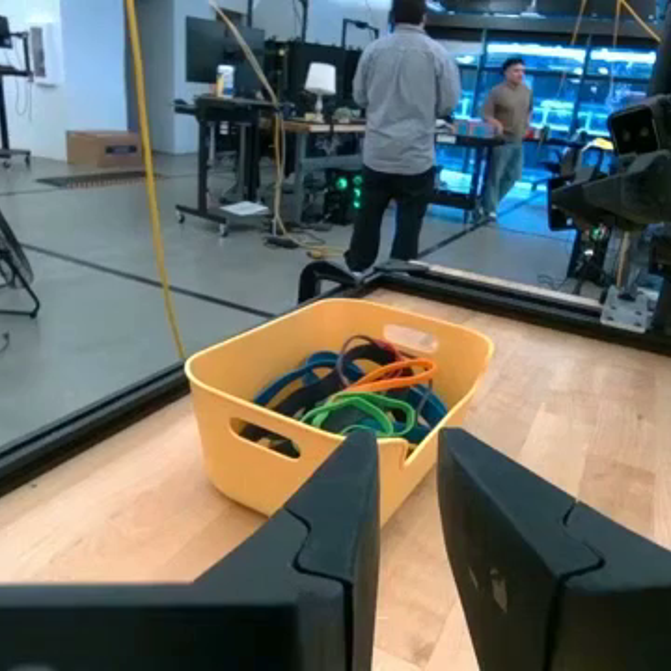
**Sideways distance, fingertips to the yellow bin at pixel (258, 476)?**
Taken left-right from the claw, the yellow bin at pixel (258, 476) is located 6.0 centimetres to the left.

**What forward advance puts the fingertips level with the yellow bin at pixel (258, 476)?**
In the pointing direction, the distance still to close between the jaws and the yellow bin at pixel (258, 476) is 18.8 centimetres.

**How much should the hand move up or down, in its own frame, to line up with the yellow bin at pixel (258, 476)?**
According to the wrist camera, the yellow bin at pixel (258, 476) sits relative to the claw's center line at 12.6 centimetres down.

